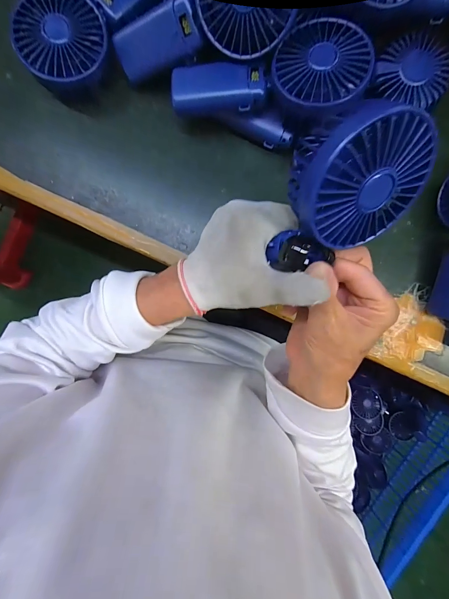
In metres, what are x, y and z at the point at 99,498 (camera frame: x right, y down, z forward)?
(-0.073, 0.117, 0.166)

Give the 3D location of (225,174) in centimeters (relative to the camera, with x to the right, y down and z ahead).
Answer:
(0.1, -14.6, 33.2)

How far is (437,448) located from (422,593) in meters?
1.038

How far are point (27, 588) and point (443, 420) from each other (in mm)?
1083

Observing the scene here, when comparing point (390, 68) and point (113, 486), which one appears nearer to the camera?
point (113, 486)

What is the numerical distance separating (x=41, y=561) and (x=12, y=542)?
0.018 m

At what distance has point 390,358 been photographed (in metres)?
0.362

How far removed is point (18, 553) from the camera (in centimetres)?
13.3

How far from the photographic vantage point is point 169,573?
0.484 feet

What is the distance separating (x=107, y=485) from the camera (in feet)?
0.573

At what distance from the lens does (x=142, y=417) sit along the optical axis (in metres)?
0.233

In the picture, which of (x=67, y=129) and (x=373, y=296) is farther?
(x=67, y=129)

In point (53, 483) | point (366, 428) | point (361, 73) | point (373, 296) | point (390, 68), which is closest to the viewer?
point (53, 483)

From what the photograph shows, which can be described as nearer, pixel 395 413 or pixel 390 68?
pixel 390 68

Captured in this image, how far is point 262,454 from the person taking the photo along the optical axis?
26.4 cm

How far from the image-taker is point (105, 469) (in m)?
0.184

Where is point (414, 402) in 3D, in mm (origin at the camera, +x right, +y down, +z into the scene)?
(586, 317, 876)

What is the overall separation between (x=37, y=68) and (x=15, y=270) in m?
0.866

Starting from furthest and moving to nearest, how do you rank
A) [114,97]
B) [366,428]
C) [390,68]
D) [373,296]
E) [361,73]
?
[366,428]
[114,97]
[390,68]
[361,73]
[373,296]

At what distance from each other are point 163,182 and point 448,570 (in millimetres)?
1915

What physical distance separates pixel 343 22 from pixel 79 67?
0.251m

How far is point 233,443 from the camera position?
0.830 feet

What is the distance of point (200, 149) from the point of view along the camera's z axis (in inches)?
13.13
